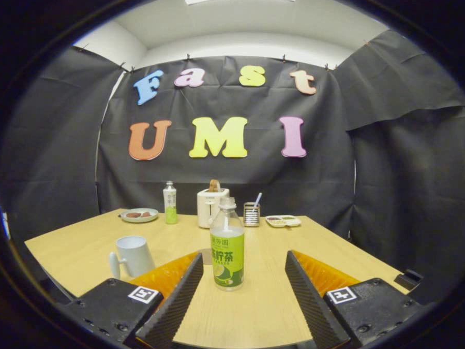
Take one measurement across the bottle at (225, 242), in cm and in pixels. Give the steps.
Real size ≈ 5.8 cm
Edge pixels: (210, 242), (244, 242)
Size in the image = 244 − 210 = 34 px
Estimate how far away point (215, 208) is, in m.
0.654
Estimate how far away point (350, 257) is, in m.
0.365
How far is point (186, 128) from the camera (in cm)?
92.1
